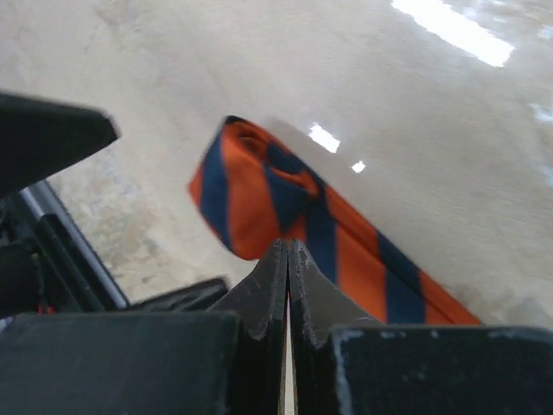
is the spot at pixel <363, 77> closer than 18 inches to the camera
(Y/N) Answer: Y.
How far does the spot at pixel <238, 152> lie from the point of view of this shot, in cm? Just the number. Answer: 18.4
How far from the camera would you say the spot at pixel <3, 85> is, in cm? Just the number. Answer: 40.2
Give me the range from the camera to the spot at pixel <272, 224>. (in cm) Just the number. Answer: 18.7
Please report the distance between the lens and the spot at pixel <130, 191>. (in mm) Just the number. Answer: 303
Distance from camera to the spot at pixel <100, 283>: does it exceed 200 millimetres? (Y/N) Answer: Y.
